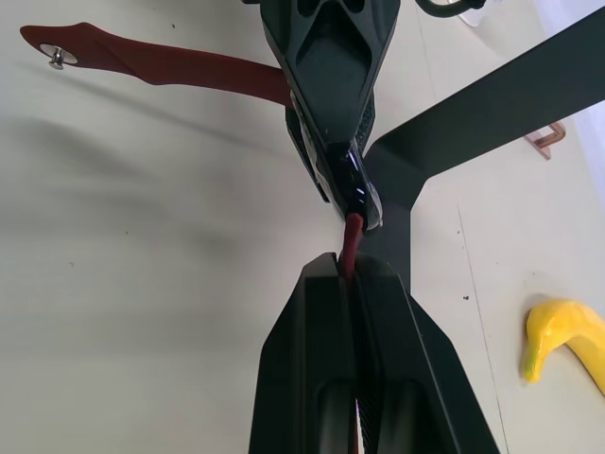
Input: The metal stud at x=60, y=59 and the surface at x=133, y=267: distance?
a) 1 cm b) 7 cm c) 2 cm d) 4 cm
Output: b
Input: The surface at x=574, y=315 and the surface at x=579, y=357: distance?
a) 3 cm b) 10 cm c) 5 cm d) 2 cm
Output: c
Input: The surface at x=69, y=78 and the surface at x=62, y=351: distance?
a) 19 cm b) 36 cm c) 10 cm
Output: c
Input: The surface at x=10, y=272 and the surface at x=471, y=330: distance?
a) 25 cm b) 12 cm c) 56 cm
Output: a
